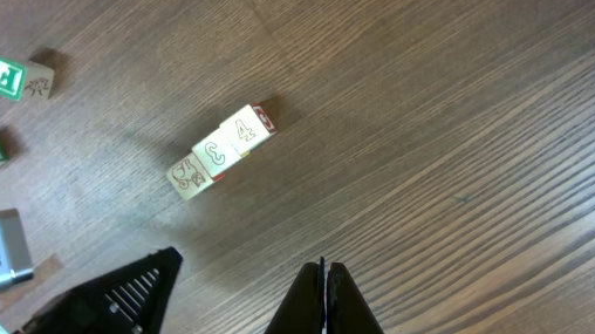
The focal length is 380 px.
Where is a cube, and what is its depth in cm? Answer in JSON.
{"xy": [21, 79], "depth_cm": 30.9}
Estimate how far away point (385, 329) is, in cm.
33.6
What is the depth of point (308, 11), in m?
0.312
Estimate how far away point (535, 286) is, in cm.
32.0
